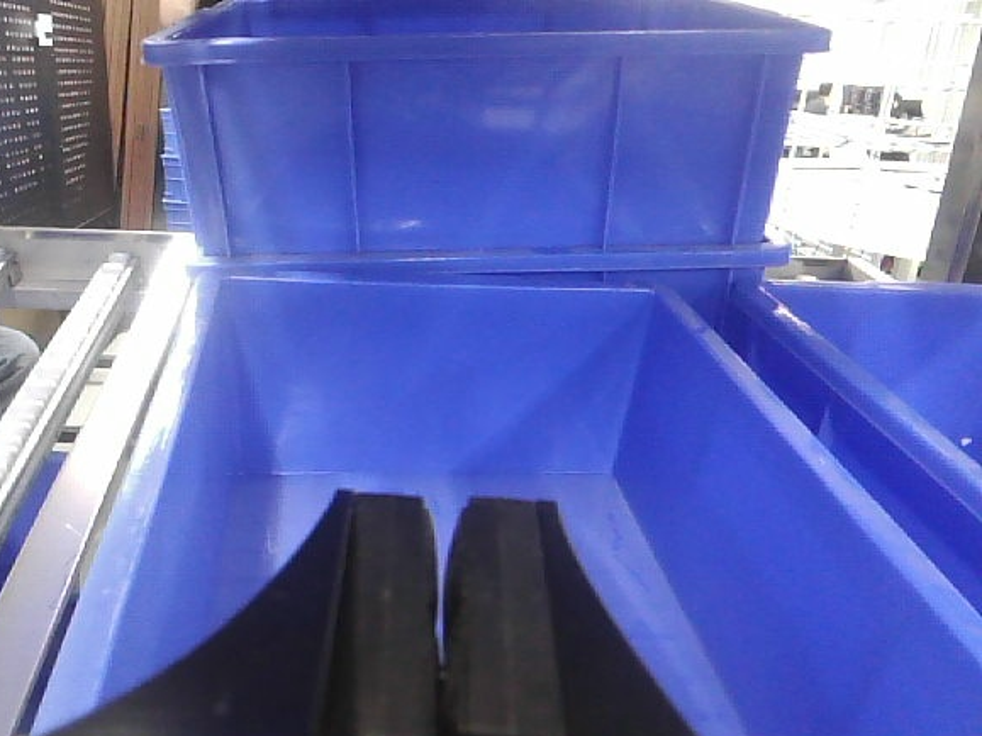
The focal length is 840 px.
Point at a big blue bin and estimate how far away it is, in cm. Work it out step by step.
Position in the image: (380, 126)
Edge pixels: (178, 128), (784, 128)
Apparent span = 784 - 178 = 606 px
Real span ≈ 42.3 cm
Depth = focal length × real span / apparent span = 840 × 42.3 / 606 = 58.6 cm
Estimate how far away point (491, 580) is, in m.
0.095
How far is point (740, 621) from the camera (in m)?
0.478
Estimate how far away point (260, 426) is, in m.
0.627
